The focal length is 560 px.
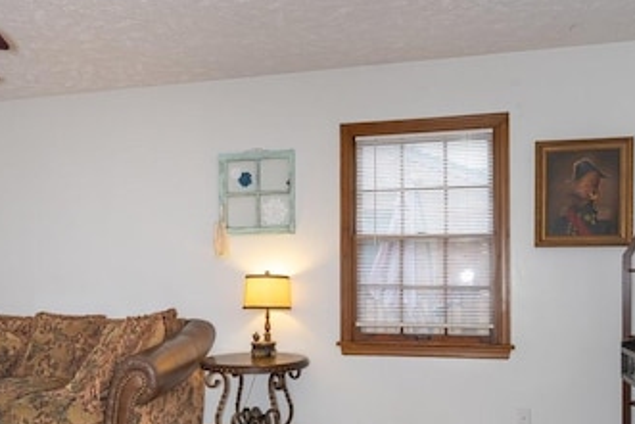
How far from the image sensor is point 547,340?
3462 millimetres

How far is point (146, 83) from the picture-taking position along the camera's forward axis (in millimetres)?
4278

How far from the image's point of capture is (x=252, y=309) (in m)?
3.94

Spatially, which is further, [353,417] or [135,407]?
[353,417]

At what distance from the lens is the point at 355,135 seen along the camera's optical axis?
3.92 metres

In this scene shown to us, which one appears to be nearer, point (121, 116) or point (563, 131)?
point (563, 131)

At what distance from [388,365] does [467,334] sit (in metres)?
0.55

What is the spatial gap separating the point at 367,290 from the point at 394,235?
0.42 meters

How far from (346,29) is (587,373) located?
252 centimetres

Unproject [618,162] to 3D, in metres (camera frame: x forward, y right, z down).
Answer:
(3.48, 1.81, -0.28)

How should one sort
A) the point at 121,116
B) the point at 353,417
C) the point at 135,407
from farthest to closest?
the point at 121,116
the point at 353,417
the point at 135,407

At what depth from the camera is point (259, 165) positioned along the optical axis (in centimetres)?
408

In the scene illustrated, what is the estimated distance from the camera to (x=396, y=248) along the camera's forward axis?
151 inches

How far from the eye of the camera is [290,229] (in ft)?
13.0

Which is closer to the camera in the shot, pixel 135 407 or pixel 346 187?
pixel 135 407

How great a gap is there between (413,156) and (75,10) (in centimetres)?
218

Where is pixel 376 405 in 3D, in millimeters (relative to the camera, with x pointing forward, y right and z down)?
(3652, 397, 1304)

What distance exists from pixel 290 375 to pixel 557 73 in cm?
258

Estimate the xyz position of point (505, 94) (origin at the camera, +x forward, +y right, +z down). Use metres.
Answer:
(3.72, 1.19, -0.72)

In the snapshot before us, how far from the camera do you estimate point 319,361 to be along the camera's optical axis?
379cm

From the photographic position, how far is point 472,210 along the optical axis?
12.2 feet

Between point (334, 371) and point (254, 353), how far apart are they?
584 mm

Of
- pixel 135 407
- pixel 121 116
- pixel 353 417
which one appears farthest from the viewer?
pixel 121 116
